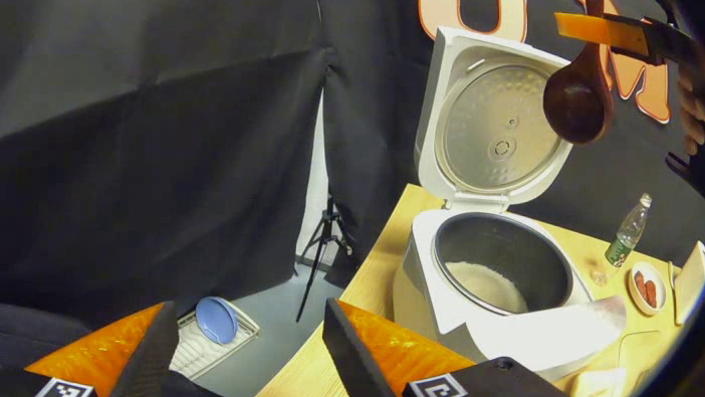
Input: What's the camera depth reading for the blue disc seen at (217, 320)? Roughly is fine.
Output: 1115 millimeters, roughly.
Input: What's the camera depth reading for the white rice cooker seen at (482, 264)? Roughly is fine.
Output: 493 millimeters, roughly.
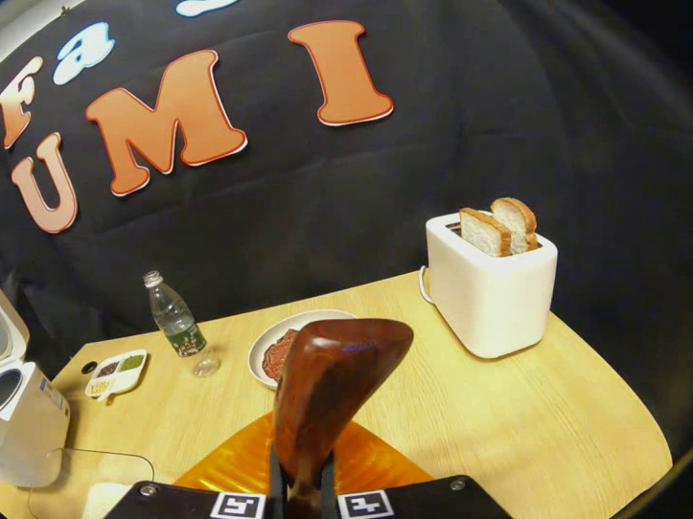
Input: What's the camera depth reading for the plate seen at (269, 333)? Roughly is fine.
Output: 530 millimeters, roughly.
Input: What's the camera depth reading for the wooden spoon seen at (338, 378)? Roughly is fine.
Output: 71 millimeters, roughly.
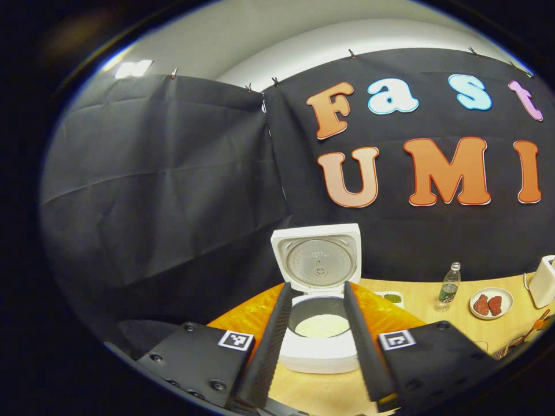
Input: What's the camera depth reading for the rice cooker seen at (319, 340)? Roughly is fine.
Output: 317 millimeters, roughly.
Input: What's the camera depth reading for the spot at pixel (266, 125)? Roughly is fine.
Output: 1151 millimeters, roughly.
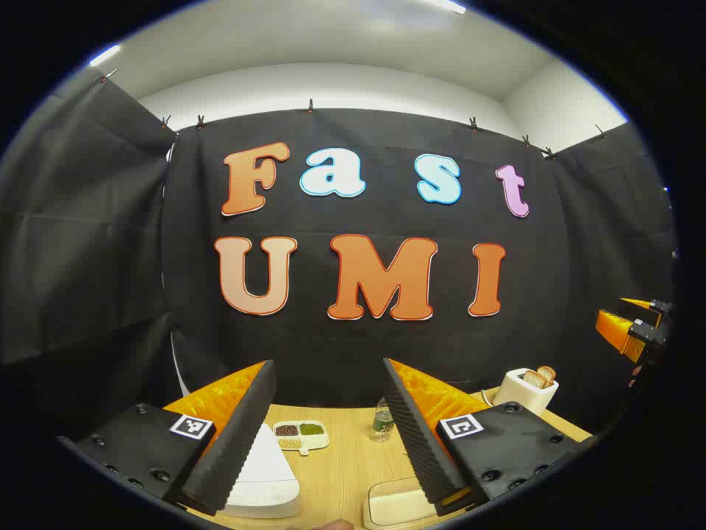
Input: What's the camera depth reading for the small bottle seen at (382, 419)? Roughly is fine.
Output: 473 millimeters, roughly.
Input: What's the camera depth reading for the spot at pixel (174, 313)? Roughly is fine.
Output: 801 millimeters, roughly.
